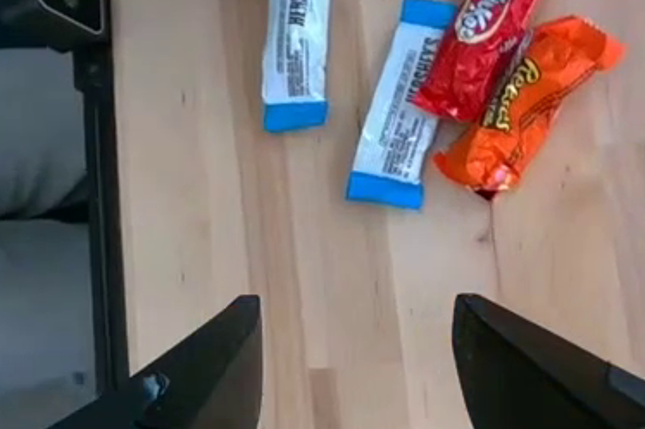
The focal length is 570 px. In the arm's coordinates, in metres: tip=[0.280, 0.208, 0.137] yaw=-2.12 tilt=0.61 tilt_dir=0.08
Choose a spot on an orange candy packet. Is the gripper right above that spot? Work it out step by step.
Orange candy packet: pixel (573, 50)
Spot straight below the gripper: (471, 313)
Offset right in the picture ≈ 0.043 m
Offset up in the picture ≈ 0.101 m
Picture right, in the arm's axes = (cos(yaw), sin(yaw)) = (cos(-2.12), sin(-2.12)) = (-0.522, -0.853)
Picture up, in the arm's axes = (-sin(yaw), cos(yaw)) = (0.853, -0.522)
Move = offset right * picture right + offset up * picture up = 0.043 * (-0.522, -0.853) + 0.101 * (0.853, -0.522) = (0.064, -0.089) m
Goal = tip + move = (0.280, 0.208) + (0.064, -0.089) = (0.344, 0.119) m
Distance to move = sqrt(0.064^2 + (-0.089)^2) = 0.110 m
Lined up (within 0.02 m)? 0.110 >= 0.02, so no
